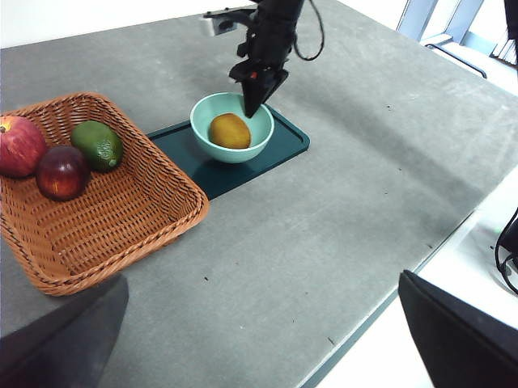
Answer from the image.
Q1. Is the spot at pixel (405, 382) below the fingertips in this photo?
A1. Yep.

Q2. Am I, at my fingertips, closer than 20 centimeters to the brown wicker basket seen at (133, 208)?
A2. Nope.

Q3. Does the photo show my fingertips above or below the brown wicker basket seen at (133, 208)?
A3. Below.

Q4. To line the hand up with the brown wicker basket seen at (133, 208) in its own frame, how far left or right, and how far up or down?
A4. 17.1 centimeters to the left, 11.2 centimeters down.

